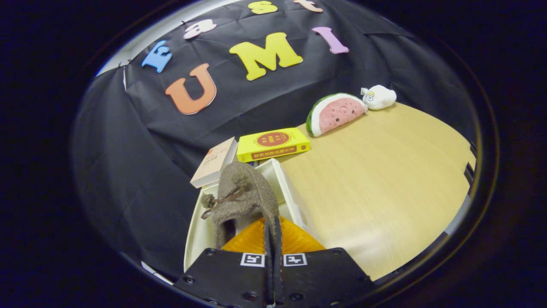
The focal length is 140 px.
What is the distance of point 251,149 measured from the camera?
19.06 inches

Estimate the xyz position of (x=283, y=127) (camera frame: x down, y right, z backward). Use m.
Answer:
(-0.202, 0.039, -0.823)

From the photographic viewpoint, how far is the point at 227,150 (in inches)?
21.75

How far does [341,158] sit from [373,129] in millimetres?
246

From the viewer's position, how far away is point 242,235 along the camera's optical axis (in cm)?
9.7

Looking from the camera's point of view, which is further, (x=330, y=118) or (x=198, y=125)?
(x=198, y=125)

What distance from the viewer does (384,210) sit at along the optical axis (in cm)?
19.9

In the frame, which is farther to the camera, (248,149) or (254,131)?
(254,131)

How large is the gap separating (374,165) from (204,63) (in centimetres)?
100.0

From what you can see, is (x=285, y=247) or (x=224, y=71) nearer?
(x=285, y=247)

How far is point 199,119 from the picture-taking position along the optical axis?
723 millimetres

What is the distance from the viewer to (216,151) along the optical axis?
604 millimetres

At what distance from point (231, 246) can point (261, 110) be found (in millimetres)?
776

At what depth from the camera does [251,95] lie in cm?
70.2

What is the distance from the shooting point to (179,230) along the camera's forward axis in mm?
628

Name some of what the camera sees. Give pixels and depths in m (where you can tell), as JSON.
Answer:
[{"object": "open white storage box", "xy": [287, 188], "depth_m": 0.184}, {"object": "grey-brown felt shoe", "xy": [241, 196]}]

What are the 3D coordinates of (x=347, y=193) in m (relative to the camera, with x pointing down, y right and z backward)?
(0.101, 0.168, -0.289)

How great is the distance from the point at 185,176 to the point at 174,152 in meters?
0.227
